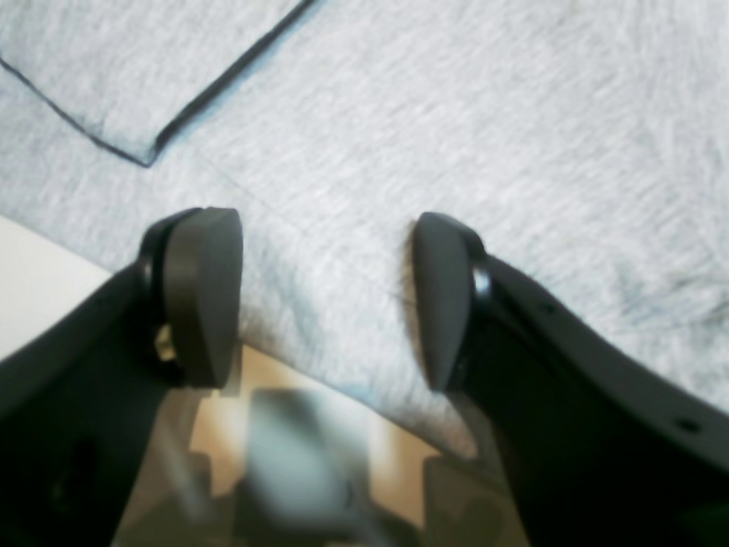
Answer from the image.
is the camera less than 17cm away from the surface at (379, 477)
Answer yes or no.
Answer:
Yes.
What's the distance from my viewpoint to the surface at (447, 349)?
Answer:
Approximately 9.5cm.
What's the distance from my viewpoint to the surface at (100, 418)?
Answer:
6.6cm.
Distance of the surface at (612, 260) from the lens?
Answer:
It's 12.2cm away.
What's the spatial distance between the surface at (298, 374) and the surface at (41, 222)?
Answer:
My estimate is 9.6cm.
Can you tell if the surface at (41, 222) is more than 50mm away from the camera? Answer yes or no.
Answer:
Yes.
